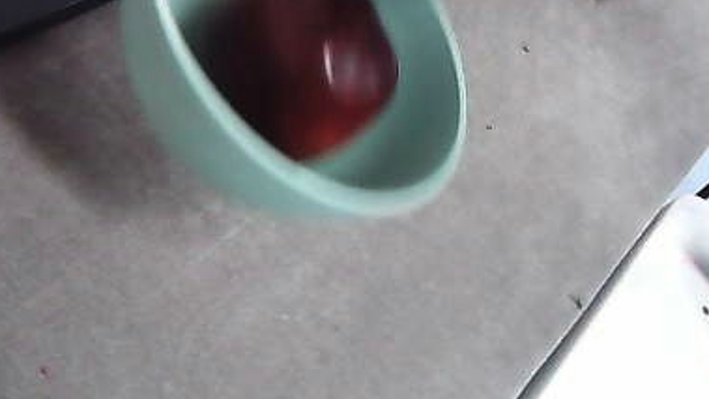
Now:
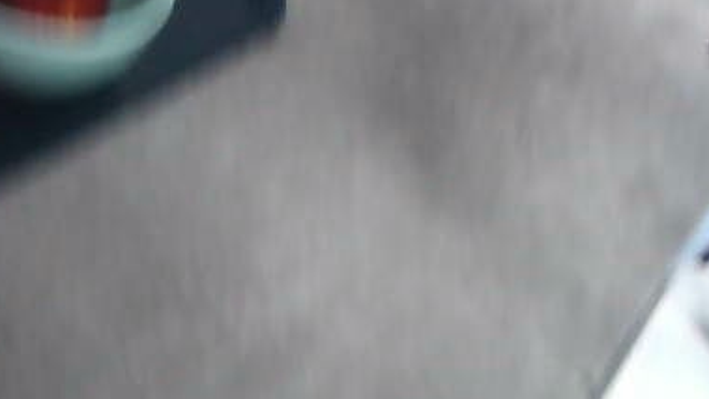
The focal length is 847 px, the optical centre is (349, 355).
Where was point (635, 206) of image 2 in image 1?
[637, 131]
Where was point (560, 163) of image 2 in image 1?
[565, 81]
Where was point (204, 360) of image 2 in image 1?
[191, 249]
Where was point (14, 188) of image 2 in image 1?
[0, 56]
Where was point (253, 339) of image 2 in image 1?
[242, 233]
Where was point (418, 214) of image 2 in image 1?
hidden
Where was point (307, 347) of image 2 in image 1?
[297, 245]
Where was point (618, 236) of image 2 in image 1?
[618, 160]
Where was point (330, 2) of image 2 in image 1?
out of view
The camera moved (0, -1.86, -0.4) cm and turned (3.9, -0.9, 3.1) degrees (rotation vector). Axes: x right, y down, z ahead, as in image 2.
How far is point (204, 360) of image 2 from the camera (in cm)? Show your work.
Match in image 1: (191, 249)
Lens distortion: small
Without the rotation = (191, 249) rotated by (-3.9, 0.9, -3.1) degrees = (202, 316)
Disparity in y = 316 - 360 = -44 px
Pixels from centre = 316 - 355 = -39 px
Depth = (focal length * move down - pixels from centre * move ahead) / disparity = (847 * (-1.86) - (-39) * (-0.4)) / (-44) = (-1575.42 - 15.6) / (-44) = -1591.02 / (-44) = 36.2 cm
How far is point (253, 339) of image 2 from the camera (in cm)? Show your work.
Match in image 1: (242, 233)
Lens distortion: small
Without the rotation = (242, 233) rotated by (-3.9, 0.9, -3.1) degrees = (251, 297)
Disparity in y = 297 - 339 = -42 px
Pixels from centre = 297 - 355 = -58 px
Depth = (focal length * move down - pixels from centre * move ahead) / disparity = (847 * (-1.86) - (-58) * (-0.4)) / (-42) = (-1575.42 - 23.2) / (-42) = -1598.62 / (-42) = 38.1 cm
